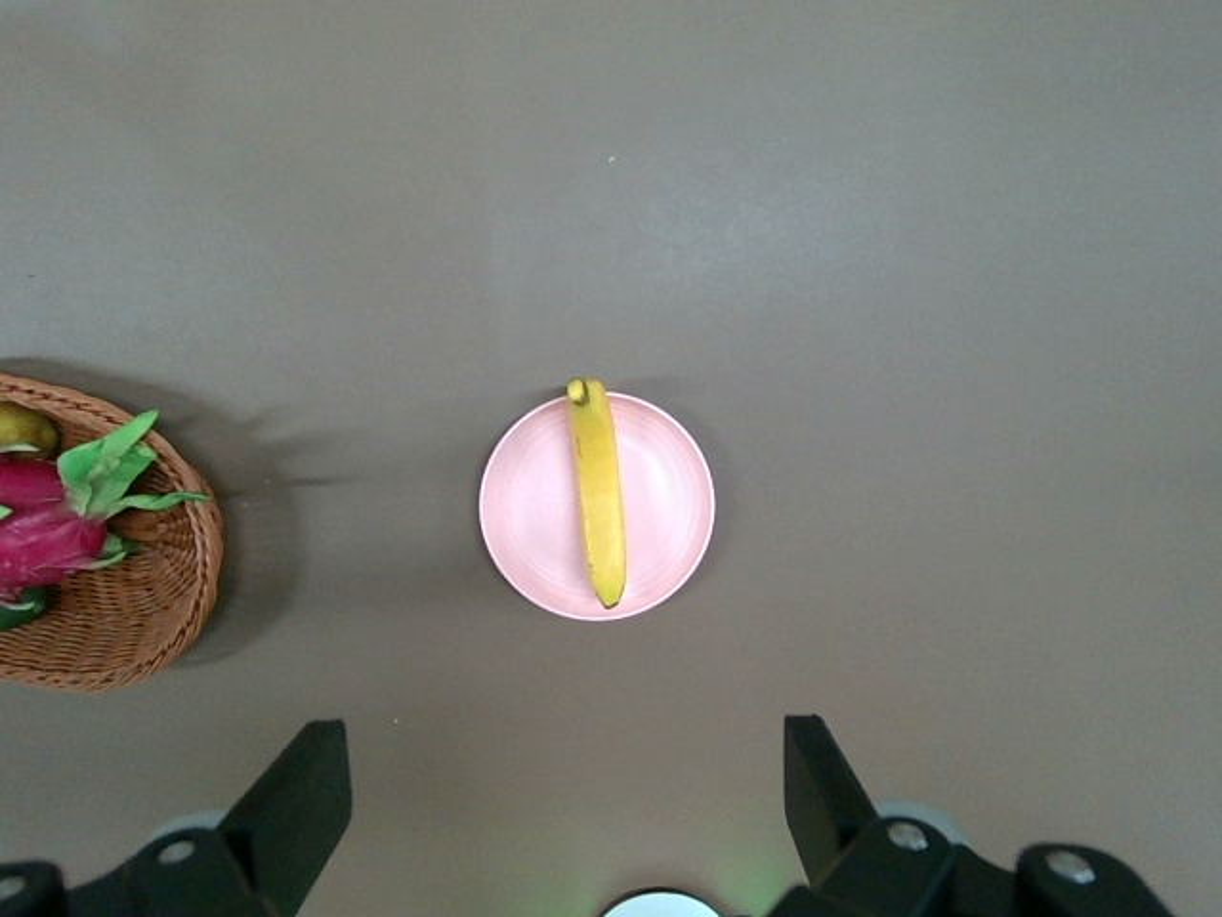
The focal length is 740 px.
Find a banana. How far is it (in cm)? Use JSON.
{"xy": [592, 428], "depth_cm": 59.0}
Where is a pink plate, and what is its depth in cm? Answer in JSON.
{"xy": [527, 491], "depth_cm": 63.2}
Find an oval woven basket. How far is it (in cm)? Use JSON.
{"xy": [121, 621], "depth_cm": 63.1}
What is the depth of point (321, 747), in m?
0.137
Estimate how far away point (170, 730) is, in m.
0.674
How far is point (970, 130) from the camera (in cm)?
59.9
